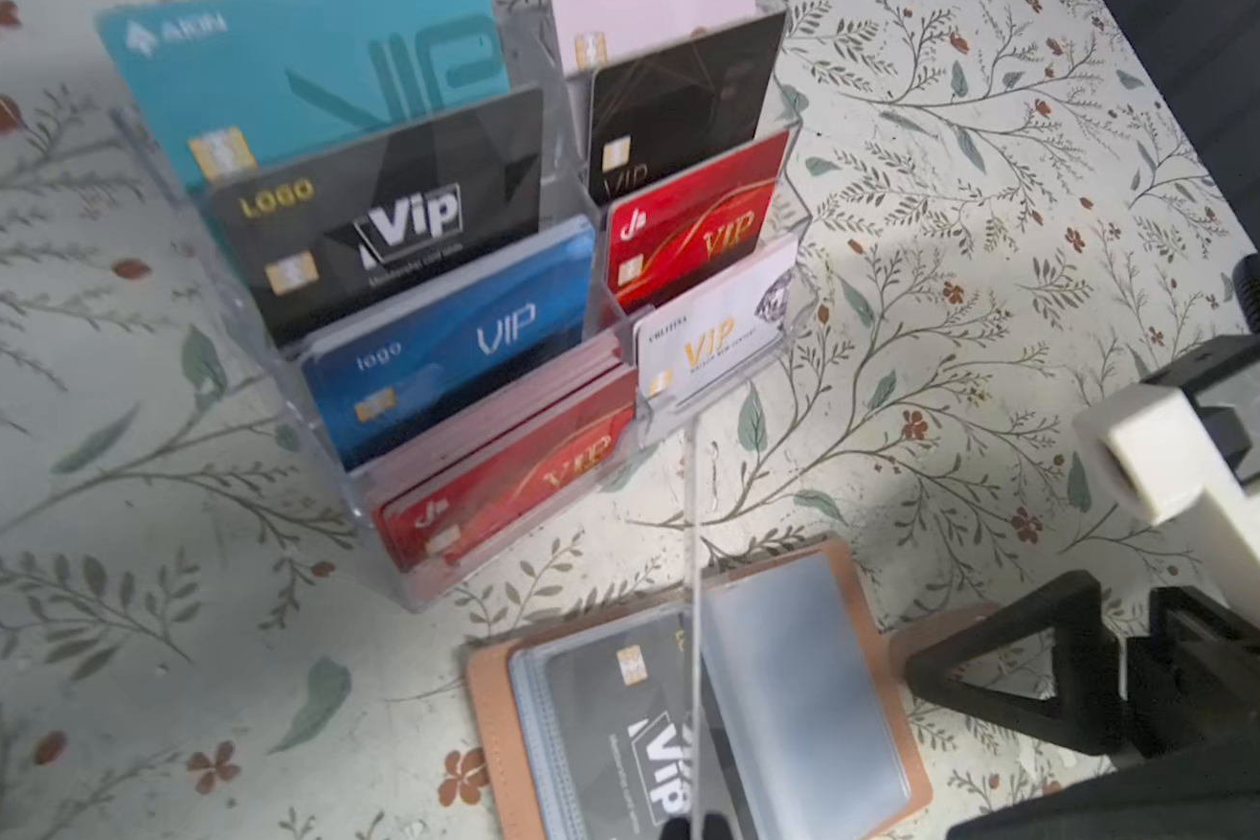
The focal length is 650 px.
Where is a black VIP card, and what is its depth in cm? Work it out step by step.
Location: (356, 222)
Endpoints: (239, 270), (539, 170)
Apparent span = √((539 - 239)² + (270 - 170)²) = 316 px
True span ≈ 8.4 cm
Depth = focal length × true span / apparent span = 650 × 8.4 / 316 = 17.3 cm
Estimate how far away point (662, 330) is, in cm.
22.7
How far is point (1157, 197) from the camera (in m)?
0.477
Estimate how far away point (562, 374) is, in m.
0.199
